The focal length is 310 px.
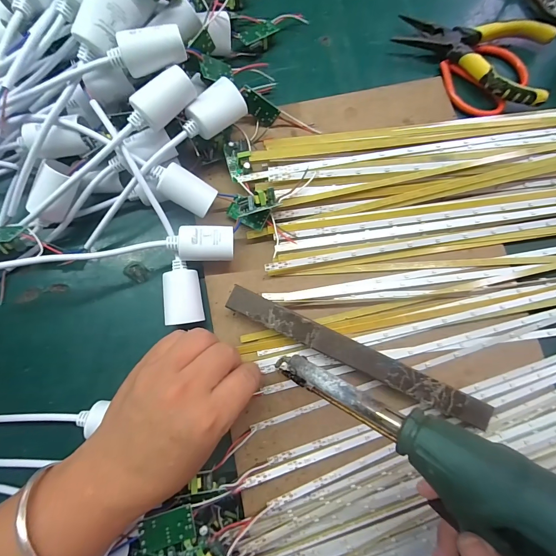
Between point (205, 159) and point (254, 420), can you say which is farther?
point (205, 159)

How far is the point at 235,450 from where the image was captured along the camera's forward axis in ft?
0.81

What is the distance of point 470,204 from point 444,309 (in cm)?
9.7

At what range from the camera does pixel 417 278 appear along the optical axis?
272 millimetres

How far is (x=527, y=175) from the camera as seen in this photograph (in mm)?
270

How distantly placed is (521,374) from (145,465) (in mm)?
285

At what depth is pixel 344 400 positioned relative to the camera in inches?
7.79

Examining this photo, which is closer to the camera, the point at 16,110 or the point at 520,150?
the point at 16,110

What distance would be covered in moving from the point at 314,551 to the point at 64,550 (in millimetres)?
166

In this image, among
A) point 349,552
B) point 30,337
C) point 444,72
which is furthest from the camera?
point 444,72

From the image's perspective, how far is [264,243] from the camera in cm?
28.0

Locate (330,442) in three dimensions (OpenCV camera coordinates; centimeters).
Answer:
(4.2, 13.0, 24.9)

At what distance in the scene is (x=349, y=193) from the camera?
0.890 ft

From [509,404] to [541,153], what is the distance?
214 millimetres

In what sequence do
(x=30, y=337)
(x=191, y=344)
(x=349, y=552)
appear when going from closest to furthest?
(x=191, y=344) < (x=349, y=552) < (x=30, y=337)

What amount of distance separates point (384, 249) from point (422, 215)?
0.151 feet

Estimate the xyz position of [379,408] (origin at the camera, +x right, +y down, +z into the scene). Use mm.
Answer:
(60, 78, 187)

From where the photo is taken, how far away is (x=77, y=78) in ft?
0.74

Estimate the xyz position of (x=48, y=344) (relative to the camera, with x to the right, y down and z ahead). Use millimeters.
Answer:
(-194, 56, 269)

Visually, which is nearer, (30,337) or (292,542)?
(292,542)

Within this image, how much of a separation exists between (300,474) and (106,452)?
0.14 m

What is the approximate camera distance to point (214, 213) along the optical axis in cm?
28.7

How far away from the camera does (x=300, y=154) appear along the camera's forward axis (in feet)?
0.89
